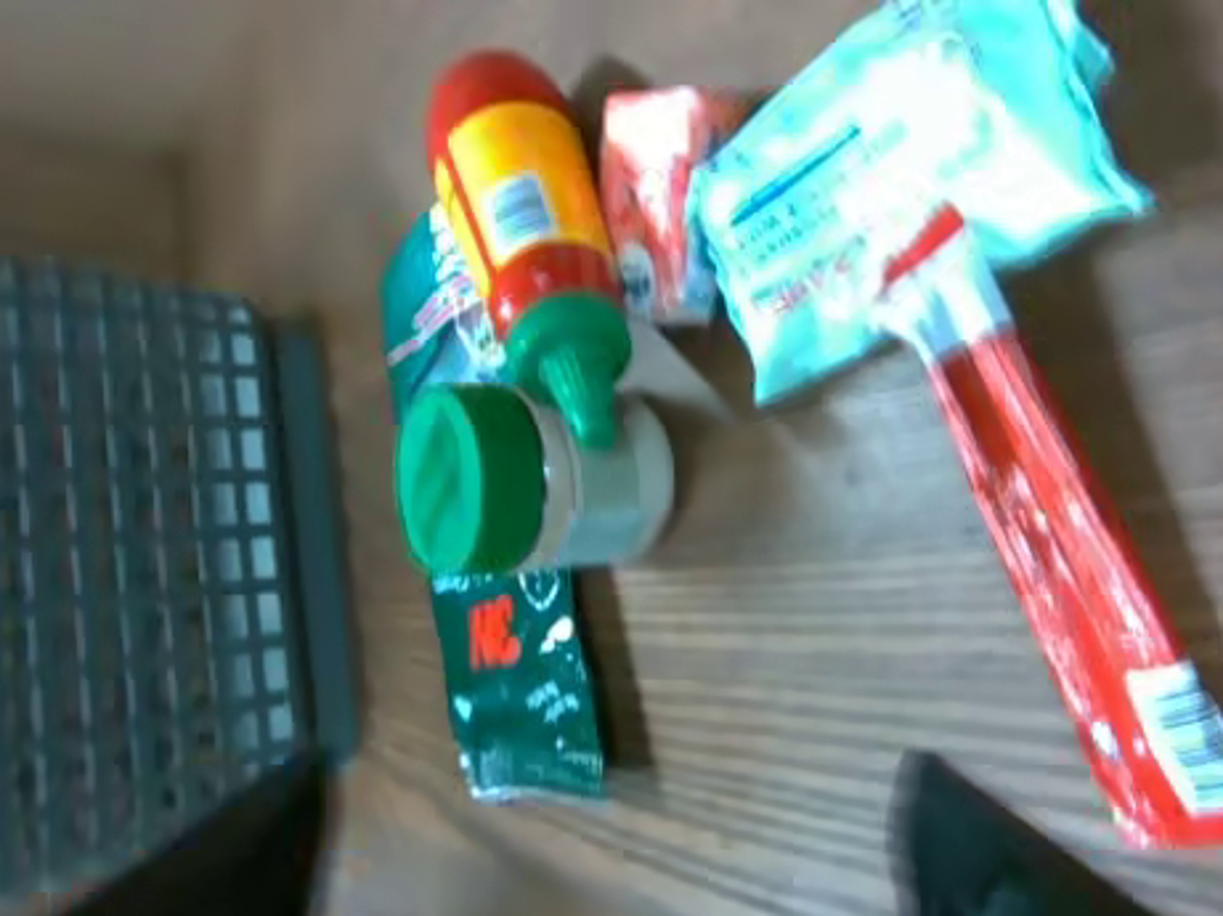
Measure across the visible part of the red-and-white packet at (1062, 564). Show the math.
True size ≈ 14.8 cm
Edges: (895, 255), (1214, 843)
Apparent size = √((1214 − 895)² + (843 − 255)²) = 669 px
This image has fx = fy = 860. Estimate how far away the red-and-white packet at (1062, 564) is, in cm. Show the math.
Depth = focal length × true size / apparent size = 860 × 14.8 / 669 = 19.0 cm
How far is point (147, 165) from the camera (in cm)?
94.3
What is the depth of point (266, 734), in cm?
53.2
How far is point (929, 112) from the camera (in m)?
0.199
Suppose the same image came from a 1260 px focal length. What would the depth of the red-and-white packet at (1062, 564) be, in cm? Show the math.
Depth = focal length × true size / apparent size = 1260 × 14.8 / 669 = 27.9 cm
